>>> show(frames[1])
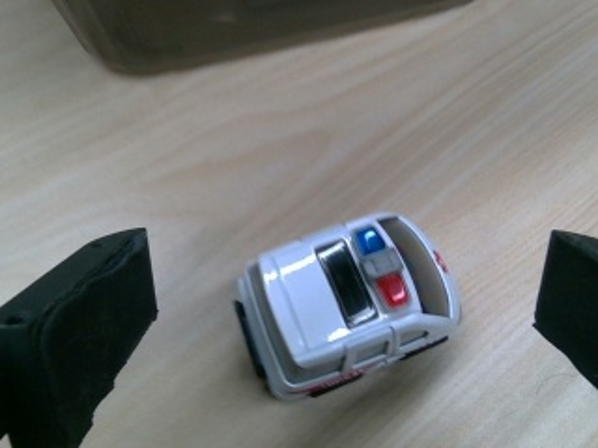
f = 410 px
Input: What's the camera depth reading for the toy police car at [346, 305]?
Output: ~9.4 cm
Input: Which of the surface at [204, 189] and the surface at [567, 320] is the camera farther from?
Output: the surface at [204, 189]
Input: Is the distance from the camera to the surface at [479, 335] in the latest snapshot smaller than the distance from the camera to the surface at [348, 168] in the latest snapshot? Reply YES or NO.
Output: YES
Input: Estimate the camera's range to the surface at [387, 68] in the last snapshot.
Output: ~18.0 cm
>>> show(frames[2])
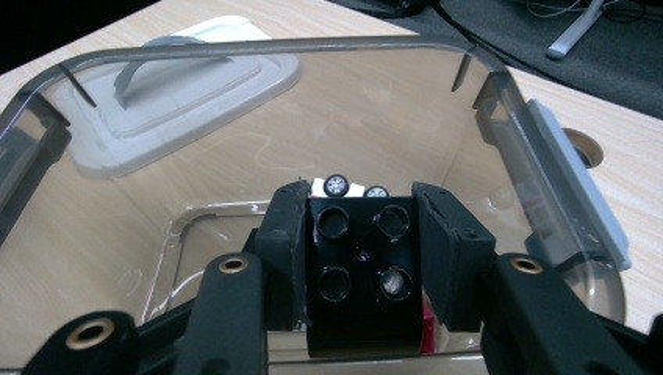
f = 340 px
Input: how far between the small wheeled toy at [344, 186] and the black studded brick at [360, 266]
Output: ~13.5 cm
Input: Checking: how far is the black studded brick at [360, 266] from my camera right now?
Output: ~9.0 cm
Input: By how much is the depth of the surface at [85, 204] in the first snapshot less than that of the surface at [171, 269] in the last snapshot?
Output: 9.8 cm
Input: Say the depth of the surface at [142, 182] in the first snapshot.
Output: ~15.2 cm
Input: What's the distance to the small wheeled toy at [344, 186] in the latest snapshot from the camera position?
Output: ~22.3 cm
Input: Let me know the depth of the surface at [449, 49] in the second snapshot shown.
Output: ~17.6 cm
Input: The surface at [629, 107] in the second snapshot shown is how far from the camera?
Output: ~123.8 cm
